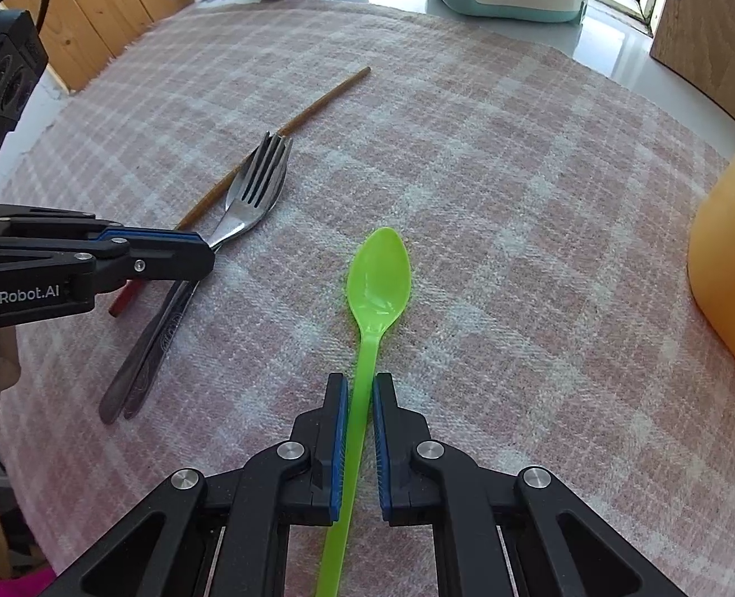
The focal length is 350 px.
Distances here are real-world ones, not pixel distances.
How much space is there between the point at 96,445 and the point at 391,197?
21.0 centimetres

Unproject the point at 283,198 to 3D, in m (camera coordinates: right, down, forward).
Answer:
(-0.043, -0.051, 0.167)

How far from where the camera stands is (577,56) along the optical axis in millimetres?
188

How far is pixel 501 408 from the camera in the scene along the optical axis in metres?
0.119

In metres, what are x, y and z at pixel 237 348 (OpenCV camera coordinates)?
(-0.057, 0.022, 0.143)

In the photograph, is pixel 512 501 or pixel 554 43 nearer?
pixel 512 501

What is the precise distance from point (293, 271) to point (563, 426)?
0.132 metres

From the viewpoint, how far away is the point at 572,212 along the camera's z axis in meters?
0.141

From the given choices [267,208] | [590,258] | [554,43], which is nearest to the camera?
[590,258]

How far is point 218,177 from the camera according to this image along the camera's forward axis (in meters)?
0.182

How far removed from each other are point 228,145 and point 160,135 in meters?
0.083

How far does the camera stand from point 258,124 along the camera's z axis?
7.60 inches

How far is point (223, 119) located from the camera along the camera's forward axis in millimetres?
202

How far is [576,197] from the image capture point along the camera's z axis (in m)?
0.144

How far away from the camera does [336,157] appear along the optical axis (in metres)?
0.171

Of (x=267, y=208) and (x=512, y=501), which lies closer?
(x=512, y=501)

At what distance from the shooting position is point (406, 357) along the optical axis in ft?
0.431

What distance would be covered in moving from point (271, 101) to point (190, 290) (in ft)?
0.458

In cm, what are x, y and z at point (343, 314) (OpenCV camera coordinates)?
(-1.0, 0.7, 14.1)

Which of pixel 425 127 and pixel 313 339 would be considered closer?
pixel 313 339

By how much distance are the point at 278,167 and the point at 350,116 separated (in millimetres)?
55

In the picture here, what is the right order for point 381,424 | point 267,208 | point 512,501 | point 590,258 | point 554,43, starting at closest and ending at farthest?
point 512,501 → point 381,424 → point 590,258 → point 267,208 → point 554,43

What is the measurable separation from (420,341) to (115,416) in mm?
162
